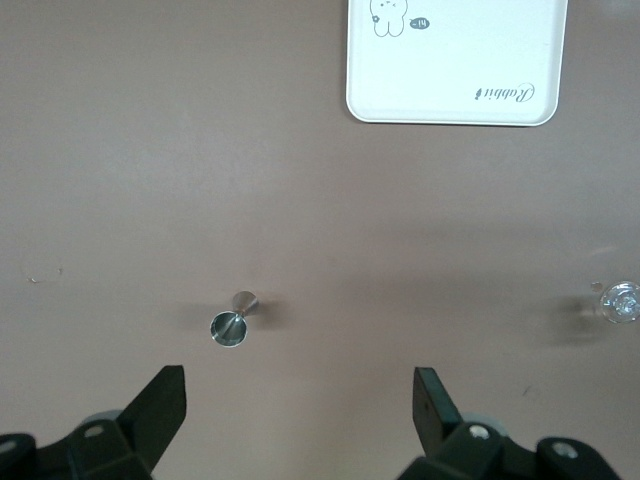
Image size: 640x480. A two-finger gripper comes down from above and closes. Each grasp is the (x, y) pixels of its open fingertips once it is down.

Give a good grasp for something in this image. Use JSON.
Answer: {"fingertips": [[211, 310], [253, 337]]}

